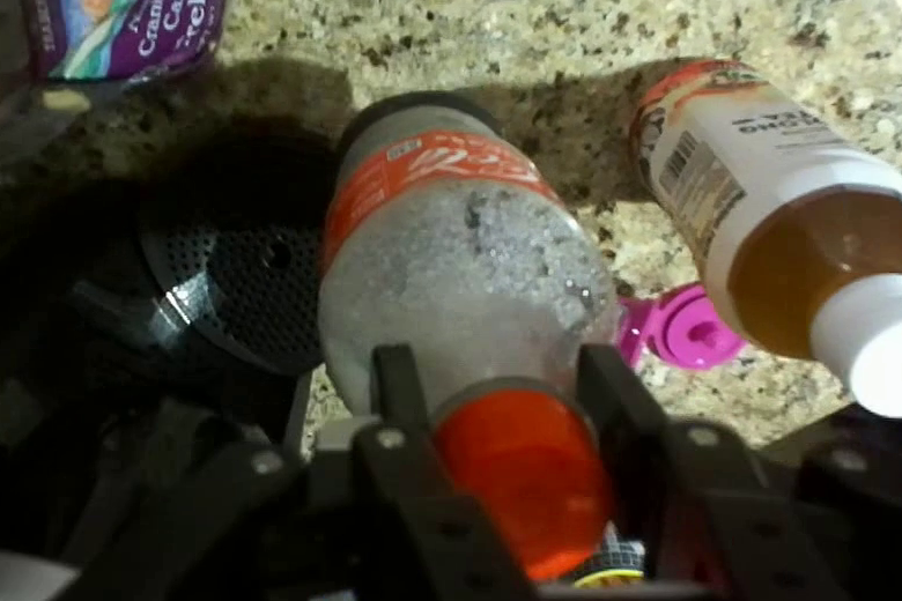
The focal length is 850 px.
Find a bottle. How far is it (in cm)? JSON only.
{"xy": [803, 219], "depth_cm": 24.5}
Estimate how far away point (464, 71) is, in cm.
38.8
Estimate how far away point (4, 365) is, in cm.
28.7
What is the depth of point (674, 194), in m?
0.318
